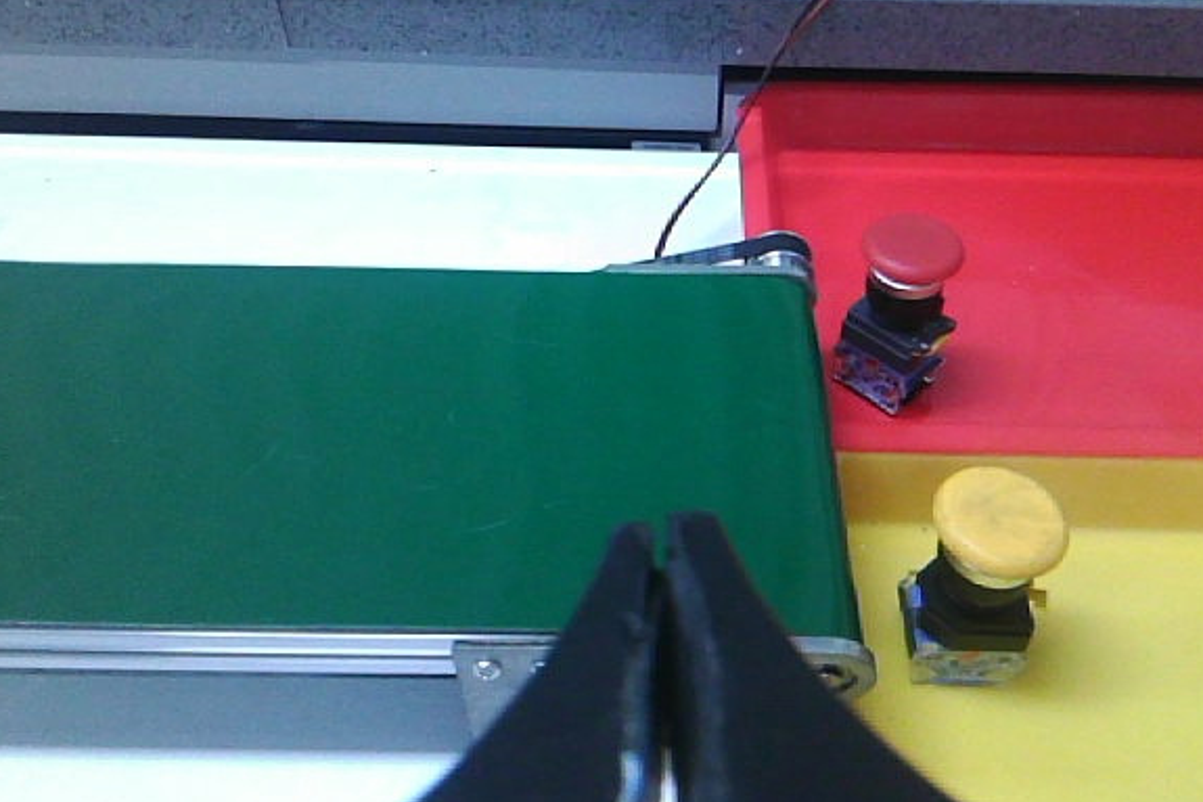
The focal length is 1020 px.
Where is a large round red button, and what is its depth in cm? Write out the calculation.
Position in the image: (915, 250)
Edges: (865, 250), (963, 250)
Size in pixels = 963 − 865 = 98 px
Physical size ≈ 3.6 cm
Distance = focal length × physical size ÷ size in pixels = 1020 × 3.6 ÷ 98 = 37.5 cm
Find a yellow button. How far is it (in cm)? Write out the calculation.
Position in the image: (999, 522)
Edges: (936, 524), (1065, 524)
Size in pixels = 1065 − 936 = 129 px
Physical size ≈ 3.6 cm
Distance = focal length × physical size ÷ size in pixels = 1020 × 3.6 ÷ 129 = 28.5 cm
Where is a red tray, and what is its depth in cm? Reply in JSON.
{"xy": [1137, 300], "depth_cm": 47.8}
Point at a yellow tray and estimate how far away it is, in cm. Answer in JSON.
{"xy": [1166, 719], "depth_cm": 33.0}
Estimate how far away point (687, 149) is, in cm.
57.4
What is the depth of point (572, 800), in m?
0.065
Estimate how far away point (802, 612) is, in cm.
28.1
